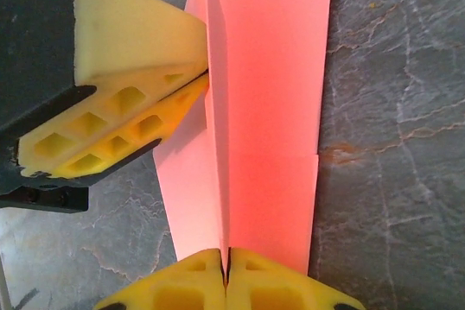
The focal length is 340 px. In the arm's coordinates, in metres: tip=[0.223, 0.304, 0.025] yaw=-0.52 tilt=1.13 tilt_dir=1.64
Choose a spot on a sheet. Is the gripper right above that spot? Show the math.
Sheet: at (269, 65)
Going straight down, the gripper lands at: (263, 267)
Gap right in the picture ≈ 0.013 m
Gap up in the picture ≈ 0.063 m
Picture right, in the arm's axes = (cos(yaw), sin(yaw)) = (cos(-0.52), sin(-0.52)) = (0.868, -0.497)
Picture up, in the arm's axes = (-sin(yaw), cos(yaw)) = (0.497, 0.868)
Move = gap right × picture right + gap up × picture up = 0.013 × (0.868, -0.497) + 0.063 × (0.497, 0.868) = (0.043, 0.048) m
Goal = tip + move = (0.223, 0.304) + (0.043, 0.048) = (0.266, 0.352) m
Length of the move = √(0.043² + 0.048²) = 0.064 m
Lined up (within 0.02 m)? 0.064 ≥ 0.02, so no
